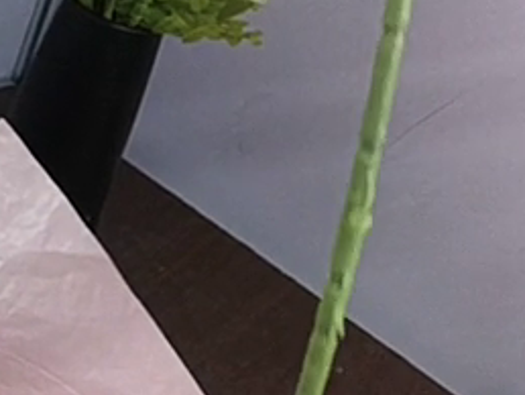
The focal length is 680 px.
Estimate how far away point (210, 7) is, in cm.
40.1
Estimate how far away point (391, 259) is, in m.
0.687
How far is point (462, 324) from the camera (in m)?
0.672
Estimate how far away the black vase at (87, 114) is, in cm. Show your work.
Real span ≈ 8.4 cm
Edges: (16, 87), (130, 130)
Apparent span = sqrt((130 - 16)^2 + (130 - 87)^2) = 122 px
Distance from the camera = focal length * real span / apparent span = 680 * 8.4 / 122 = 46.8 cm
